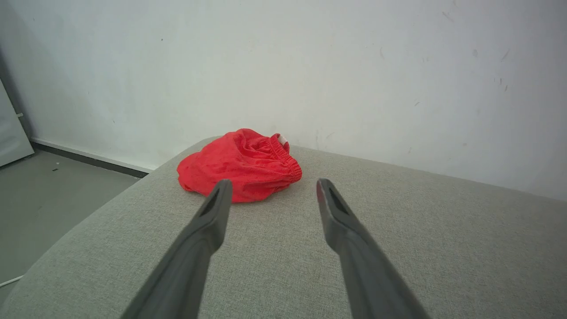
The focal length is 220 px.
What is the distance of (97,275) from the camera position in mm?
236

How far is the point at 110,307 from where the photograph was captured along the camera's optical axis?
209 mm

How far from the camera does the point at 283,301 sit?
8.51 inches

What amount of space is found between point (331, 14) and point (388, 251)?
526 mm

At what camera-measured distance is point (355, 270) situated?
0.063 meters

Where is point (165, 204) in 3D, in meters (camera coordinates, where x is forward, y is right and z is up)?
(0.329, -0.174, -0.076)

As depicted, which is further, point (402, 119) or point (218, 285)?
point (402, 119)

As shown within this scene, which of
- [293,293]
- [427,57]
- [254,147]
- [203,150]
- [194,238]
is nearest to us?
[194,238]

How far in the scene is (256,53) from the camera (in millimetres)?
616

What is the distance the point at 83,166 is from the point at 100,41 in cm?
72.1

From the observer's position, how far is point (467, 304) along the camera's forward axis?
212mm

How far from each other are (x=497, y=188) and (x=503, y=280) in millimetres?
282

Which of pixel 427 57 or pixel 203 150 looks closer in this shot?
pixel 203 150

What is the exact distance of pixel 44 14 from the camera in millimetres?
768

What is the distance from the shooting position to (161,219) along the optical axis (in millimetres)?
301

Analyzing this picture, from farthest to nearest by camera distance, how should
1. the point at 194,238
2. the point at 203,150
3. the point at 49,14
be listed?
the point at 49,14
the point at 203,150
the point at 194,238

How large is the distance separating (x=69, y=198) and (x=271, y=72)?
1.013 m

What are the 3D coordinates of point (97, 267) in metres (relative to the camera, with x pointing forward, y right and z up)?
(0.244, -0.212, -0.131)

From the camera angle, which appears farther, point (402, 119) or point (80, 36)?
point (80, 36)

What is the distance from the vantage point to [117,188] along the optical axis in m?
0.971

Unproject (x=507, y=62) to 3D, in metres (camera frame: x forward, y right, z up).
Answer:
(0.458, 0.505, 0.208)

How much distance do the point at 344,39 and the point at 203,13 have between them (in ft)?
1.310

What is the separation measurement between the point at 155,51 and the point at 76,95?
529 millimetres
